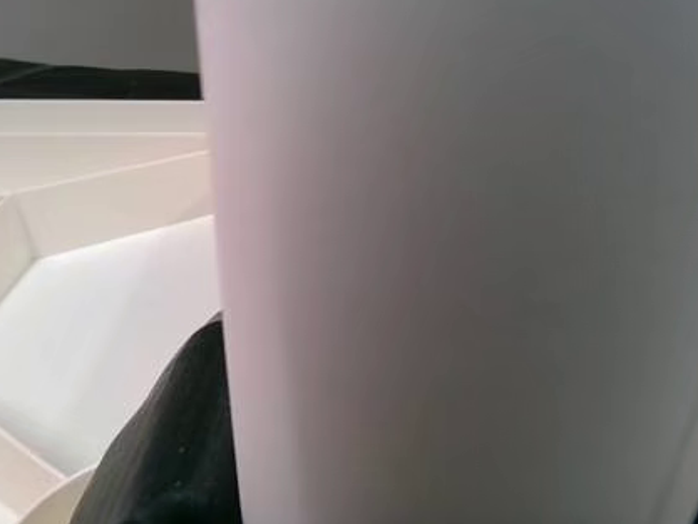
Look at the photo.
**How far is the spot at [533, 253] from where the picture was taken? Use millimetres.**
49 mm.

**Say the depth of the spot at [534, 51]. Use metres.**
0.043 m.

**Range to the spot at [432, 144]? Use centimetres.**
4.7 cm.

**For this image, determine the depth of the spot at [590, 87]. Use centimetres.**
4.4 cm.

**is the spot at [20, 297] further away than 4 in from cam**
Yes.

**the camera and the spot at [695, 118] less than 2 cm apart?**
No.

